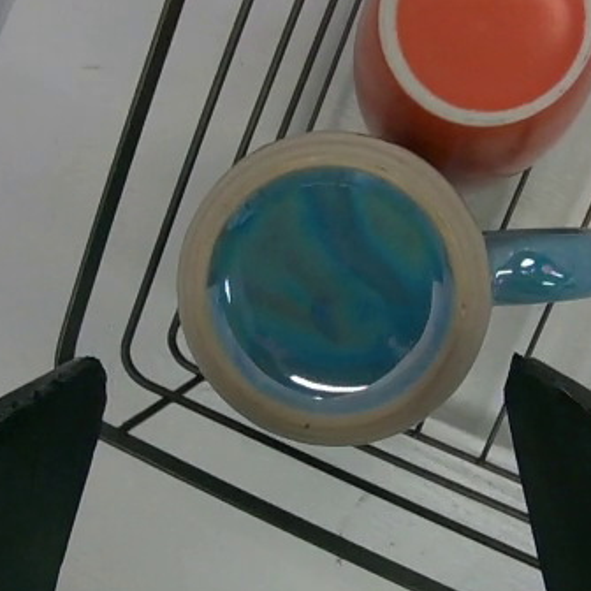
(1) If the robot turns its camera a little to the right, does the orange-red cup at (479, 36) move toward the middle of the view?
Solution: yes
(2) To grab the light blue cup at (343, 278) from the side while staying clear of the blue handle, approach from its right or left side, camera's view?
Solution: left
(3) To set a cup down right next to the blue handle, which side of the image should it go on, right or left?
Solution: right
(4) To drag the orange-red cup at (479, 36) toward the centre of the photo, which way should it be pulled, left or right?
Solution: left
